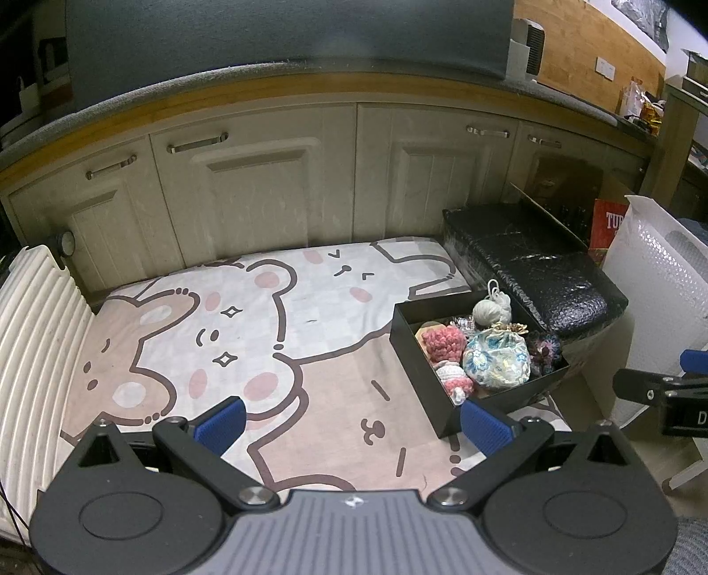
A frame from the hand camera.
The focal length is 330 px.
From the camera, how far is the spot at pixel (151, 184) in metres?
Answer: 0.455 m
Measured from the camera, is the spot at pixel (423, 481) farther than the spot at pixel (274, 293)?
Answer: No
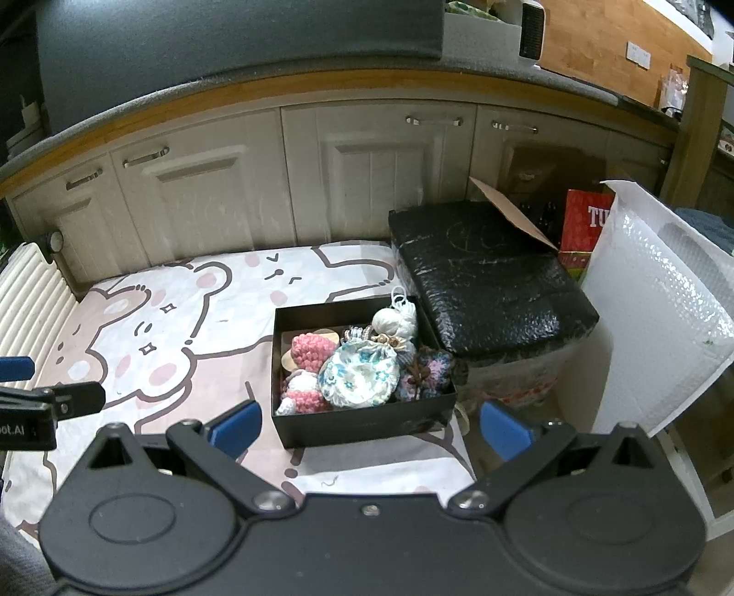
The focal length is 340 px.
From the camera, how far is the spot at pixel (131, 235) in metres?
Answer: 0.578 m
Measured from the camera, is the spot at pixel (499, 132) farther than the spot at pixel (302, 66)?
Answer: Yes
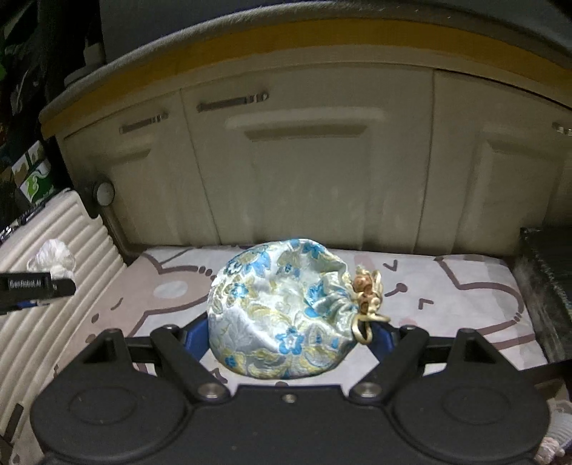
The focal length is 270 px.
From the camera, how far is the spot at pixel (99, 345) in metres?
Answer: 0.068 m
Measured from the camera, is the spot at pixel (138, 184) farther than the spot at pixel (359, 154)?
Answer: Yes
